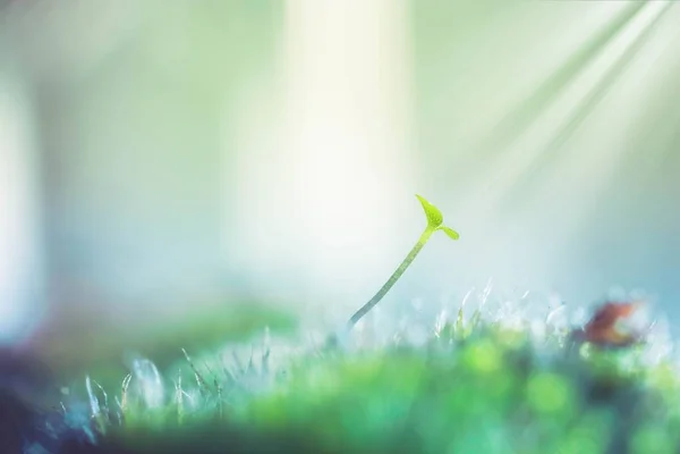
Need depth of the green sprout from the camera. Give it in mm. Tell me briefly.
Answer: I'd say 224 mm.
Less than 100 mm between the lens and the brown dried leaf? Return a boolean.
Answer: False
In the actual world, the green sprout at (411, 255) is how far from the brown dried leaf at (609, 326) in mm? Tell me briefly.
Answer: I get 46 mm.
